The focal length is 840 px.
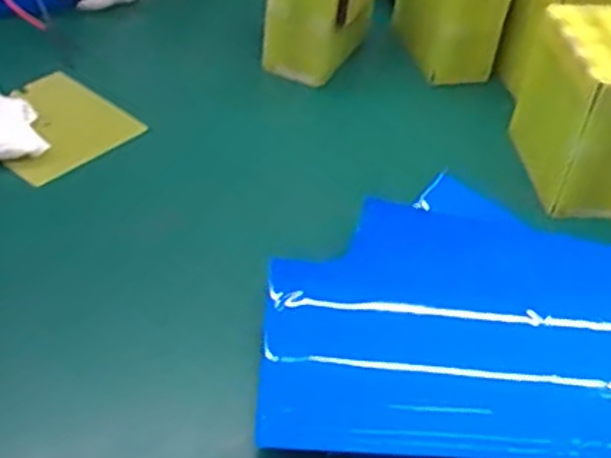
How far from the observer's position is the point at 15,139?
781mm

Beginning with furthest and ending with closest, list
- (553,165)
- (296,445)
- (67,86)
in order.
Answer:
(67,86) > (553,165) > (296,445)

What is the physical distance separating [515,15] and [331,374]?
503 mm

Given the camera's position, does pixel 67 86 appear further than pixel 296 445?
Yes

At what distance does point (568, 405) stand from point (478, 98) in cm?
47.1

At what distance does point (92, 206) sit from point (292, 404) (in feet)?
1.141

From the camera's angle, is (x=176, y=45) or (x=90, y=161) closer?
(x=90, y=161)

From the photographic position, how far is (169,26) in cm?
111.5

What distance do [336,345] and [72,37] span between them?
568mm

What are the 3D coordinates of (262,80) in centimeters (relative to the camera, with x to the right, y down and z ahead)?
(-4.6, -15.8, 89.4)

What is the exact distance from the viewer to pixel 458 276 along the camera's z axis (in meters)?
0.676

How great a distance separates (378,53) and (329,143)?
121 mm

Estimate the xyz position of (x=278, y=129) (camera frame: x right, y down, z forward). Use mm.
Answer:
(-30, -108, 907)

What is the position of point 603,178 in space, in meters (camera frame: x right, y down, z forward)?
(0.259, -0.044, 0.733)

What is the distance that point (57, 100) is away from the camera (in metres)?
0.826

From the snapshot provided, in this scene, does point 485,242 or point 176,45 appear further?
point 176,45

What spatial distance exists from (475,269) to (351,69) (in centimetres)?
36.1

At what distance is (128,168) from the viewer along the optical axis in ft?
2.641

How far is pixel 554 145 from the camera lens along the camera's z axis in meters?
0.745

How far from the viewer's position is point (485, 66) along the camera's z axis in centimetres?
92.4

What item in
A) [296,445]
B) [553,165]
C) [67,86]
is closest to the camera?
[296,445]

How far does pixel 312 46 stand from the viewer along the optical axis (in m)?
0.877

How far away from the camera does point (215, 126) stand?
86.2 cm
